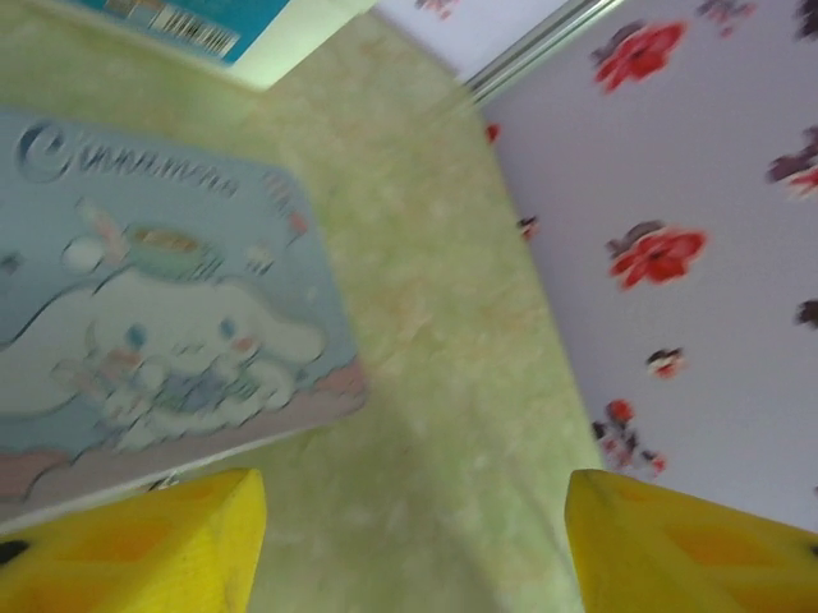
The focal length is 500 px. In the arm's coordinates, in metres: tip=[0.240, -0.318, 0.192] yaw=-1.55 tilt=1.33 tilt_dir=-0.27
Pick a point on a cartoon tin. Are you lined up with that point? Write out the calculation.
Cartoon tin: pixel (155, 321)
Where the gripper would land, going straight down: (63, 575)
Error right in the image ≈ -0.027 m, after correcting for the viewing angle (in raw pixels, the point is right of the landing spot)
Error up in the image ≈ 0.067 m
Image right, in the arm's axes = (cos(yaw), sin(yaw)) = (cos(-1.55), sin(-1.55)) = (0.021, -1.000)
Image up, in the arm's axes = (-sin(yaw), cos(yaw)) = (1.000, 0.021)
Move = error right × image right + error up × image up = -0.027 × (0.021, -1.000) + 0.067 × (1.000, 0.021) = (0.066, 0.028) m
Goal = tip + move = (0.240, -0.318) + (0.066, 0.028) = (0.306, -0.290) m
Distance to move = √(0.066² + 0.028²) = 0.072 m
Lined up (within 0.02 m)? 0.072 ≥ 0.02, so no
